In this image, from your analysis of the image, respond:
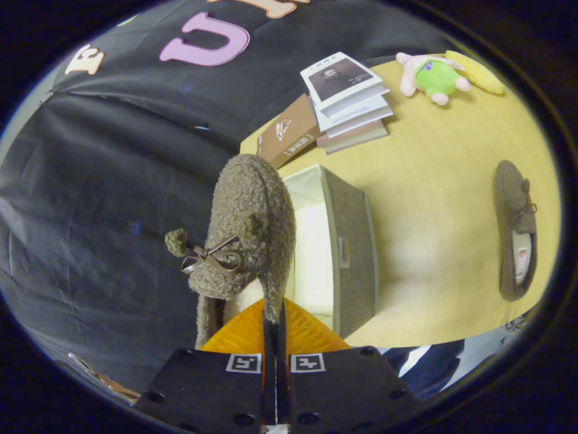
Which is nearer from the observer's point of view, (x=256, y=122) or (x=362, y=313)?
(x=362, y=313)

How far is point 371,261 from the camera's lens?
31.6cm

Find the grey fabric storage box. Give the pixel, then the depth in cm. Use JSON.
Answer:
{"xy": [352, 241], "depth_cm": 26.3}

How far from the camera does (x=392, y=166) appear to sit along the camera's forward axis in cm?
35.5

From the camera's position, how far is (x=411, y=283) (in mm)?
276

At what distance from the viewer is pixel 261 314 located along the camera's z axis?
110 millimetres

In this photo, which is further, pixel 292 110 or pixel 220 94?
pixel 220 94

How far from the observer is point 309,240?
0.45 m

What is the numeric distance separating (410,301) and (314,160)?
0.45 meters

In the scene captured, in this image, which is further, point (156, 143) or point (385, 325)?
point (156, 143)

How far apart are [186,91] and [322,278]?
99.2cm

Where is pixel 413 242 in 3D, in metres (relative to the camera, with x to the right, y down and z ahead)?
(0.219, 0.047, 0.296)

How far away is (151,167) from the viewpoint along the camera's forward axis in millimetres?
671

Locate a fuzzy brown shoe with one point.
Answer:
(247, 229)

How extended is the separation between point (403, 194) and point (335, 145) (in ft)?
0.72

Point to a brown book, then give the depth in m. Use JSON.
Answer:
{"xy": [289, 130], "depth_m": 0.509}

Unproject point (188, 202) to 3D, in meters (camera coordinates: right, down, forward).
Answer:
(-0.433, -0.074, 0.778)

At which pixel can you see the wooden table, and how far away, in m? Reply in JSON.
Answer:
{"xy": [441, 199], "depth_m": 0.272}

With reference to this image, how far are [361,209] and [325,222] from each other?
109 mm

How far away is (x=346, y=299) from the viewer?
0.22 metres

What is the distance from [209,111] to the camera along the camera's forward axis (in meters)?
0.77
